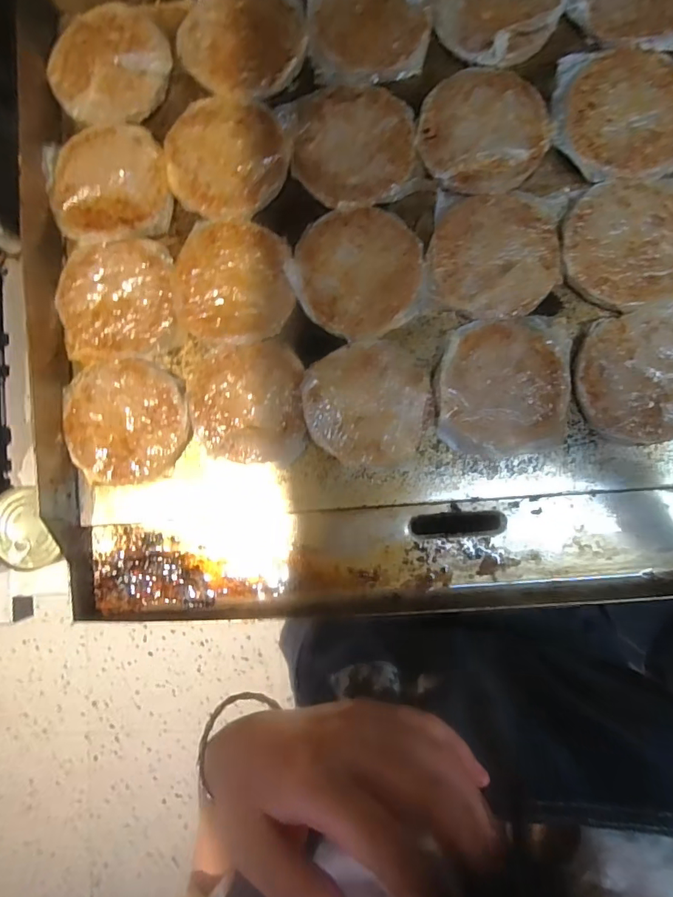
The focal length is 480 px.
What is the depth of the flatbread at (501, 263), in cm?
38.1
